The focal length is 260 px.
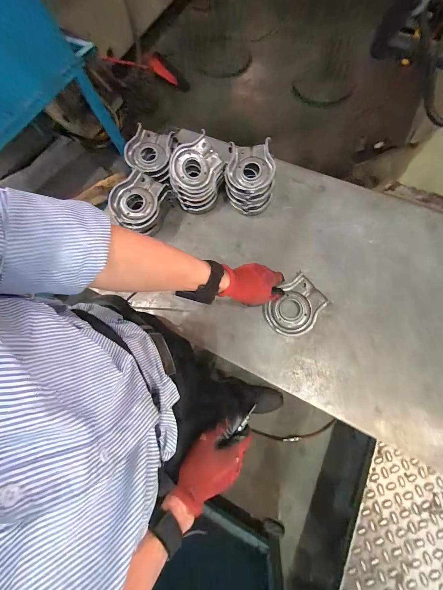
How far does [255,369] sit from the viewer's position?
0.519 metres

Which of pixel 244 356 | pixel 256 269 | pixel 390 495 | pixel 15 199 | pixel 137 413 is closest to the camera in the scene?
pixel 15 199

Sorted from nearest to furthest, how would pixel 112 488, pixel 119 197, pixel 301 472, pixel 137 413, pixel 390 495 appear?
1. pixel 112 488
2. pixel 137 413
3. pixel 119 197
4. pixel 390 495
5. pixel 301 472

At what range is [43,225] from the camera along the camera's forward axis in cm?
27.4

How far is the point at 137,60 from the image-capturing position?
5.429 feet

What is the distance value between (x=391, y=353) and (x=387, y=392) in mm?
72

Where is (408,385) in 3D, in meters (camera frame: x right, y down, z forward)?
(0.352, 0.161, 0.477)

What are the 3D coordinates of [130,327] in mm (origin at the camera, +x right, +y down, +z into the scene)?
(-128, 40, 403)

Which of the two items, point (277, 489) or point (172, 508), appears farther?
point (277, 489)

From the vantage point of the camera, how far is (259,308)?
21.48 inches

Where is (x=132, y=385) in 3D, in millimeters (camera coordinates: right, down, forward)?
(-98, 97, 325)

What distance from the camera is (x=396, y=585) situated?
780 millimetres

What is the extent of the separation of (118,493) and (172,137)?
2.238 feet

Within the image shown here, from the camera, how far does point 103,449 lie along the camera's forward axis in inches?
11.68

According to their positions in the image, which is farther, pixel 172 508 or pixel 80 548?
pixel 172 508

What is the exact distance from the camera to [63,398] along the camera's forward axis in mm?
302

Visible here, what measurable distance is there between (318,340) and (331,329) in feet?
0.119

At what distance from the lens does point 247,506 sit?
1.184 metres

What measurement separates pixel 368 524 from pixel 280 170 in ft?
3.441

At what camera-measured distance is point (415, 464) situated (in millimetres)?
820

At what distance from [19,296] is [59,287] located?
1.25 inches

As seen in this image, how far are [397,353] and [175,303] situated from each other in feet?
1.502

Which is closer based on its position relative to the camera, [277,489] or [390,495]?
[390,495]
